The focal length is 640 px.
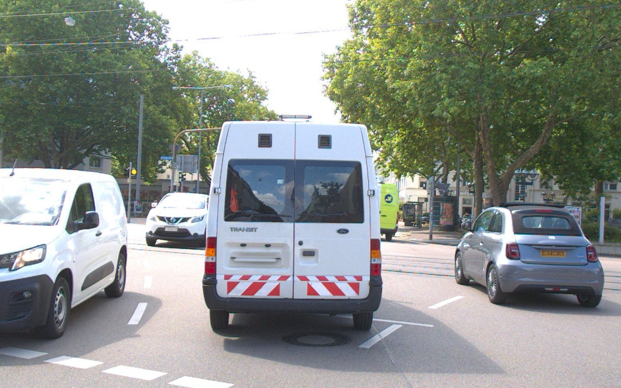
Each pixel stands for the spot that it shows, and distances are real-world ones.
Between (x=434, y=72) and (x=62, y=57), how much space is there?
2947 cm

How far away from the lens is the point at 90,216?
7.91 metres

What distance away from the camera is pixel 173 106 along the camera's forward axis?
195 feet

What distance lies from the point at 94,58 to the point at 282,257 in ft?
155

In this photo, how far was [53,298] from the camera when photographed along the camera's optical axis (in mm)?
6767

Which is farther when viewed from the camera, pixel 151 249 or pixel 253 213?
pixel 151 249

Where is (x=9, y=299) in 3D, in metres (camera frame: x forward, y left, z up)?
(6.43, 3.02, -1.01)

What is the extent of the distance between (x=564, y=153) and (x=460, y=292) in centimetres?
3483

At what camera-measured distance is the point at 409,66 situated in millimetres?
32797

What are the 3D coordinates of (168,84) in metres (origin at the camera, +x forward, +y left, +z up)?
(57.18, 12.62, 9.28)

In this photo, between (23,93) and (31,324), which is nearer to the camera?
(31,324)

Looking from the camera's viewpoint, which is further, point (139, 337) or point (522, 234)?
point (522, 234)

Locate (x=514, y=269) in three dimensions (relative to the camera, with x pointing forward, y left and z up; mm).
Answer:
(9501, -3034, -1073)

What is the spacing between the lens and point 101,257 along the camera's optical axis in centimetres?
821

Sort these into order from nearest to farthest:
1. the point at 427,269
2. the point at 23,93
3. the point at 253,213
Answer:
1. the point at 253,213
2. the point at 427,269
3. the point at 23,93

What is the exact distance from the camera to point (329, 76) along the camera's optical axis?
120 feet

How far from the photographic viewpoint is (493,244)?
32.1 ft

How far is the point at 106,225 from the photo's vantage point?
7.92 meters

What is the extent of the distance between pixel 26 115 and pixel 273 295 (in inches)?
2030

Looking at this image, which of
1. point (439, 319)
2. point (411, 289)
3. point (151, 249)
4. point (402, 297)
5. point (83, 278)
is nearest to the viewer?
point (83, 278)

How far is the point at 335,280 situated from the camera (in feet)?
22.0

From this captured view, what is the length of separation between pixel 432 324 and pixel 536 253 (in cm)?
242

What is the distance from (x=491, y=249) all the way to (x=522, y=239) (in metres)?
0.73
